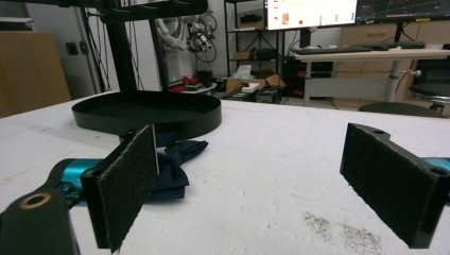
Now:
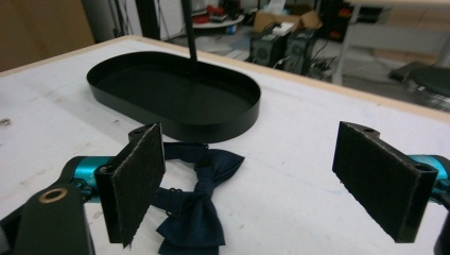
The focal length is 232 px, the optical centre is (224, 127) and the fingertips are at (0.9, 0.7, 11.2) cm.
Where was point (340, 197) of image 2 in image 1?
[287, 158]
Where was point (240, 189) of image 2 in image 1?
[204, 163]
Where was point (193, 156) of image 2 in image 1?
[164, 141]
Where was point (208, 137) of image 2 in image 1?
[179, 135]
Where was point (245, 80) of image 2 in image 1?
[209, 100]
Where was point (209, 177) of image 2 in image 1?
[177, 151]
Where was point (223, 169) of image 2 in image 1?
[189, 146]
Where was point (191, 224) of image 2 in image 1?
[160, 177]
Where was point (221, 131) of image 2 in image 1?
[189, 130]
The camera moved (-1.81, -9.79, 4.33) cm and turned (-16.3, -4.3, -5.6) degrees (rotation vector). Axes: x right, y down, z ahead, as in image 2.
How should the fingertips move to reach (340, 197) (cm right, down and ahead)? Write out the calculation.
Same point in image 1: (287, 158)
Lens distortion: small
With the camera's turn undone = (287, 158) rotated by (16.3, 4.3, 5.6) degrees = (306, 99)
Disparity in y = 99 - 197 = -98 px
Pixels from centre = 99 - 127 = -28 px
Depth = (focal length * move down - pixels from centre * move ahead) / disparity = (232 * (-9.79) - (-28) * 4.33) / (-98) = (-2271.28 - (-121.24)) / (-98) = -2150.04 / (-98) = 21.9 cm
Right of the camera = (x - centre x) * depth / focal length = (340 - 224) * 21.9 / 232 = 10.9 cm
Down from the camera = (y - centre y) * depth / focal length = (197 - 127) * 21.9 / 232 = 6.6 cm
From the fingertips = (right, down, depth) - fingertips = (10.9, 6.6, 21.9) - (0.9, 0.7, 11.2) = (10.0, 5.9, 10.7) cm
Would closing now pinch that exact spot? no
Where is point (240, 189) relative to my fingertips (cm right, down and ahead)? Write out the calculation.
Same point in image 1: (204, 163)
Lens distortion: small
With the camera's turn undone = (204, 163) rotated by (16.3, 4.3, 5.6) degrees = (221, 95)
Disparity in y = 95 - 189 = -94 px
Pixels from centre = 95 - 127 = -32 px
Depth = (focal length * move down - pixels from centre * move ahead) / disparity = (232 * (-9.79) - (-32) * 4.33) / (-94) = (-2271.28 - (-138.56)) / (-94) = -2132.72 / (-94) = 22.7 cm
Right of the camera = (x - centre x) * depth / focal length = (240 - 224) * 22.7 / 232 = 1.6 cm
Down from the camera = (y - centre y) * depth / focal length = (189 - 127) * 22.7 / 232 = 6.1 cm
From the fingertips = (right, down, depth) - fingertips = (1.6, 6.1, 22.7) - (0.9, 0.7, 11.2) = (0.7, 5.4, 11.5) cm
Would closing now pinch that exact spot? no
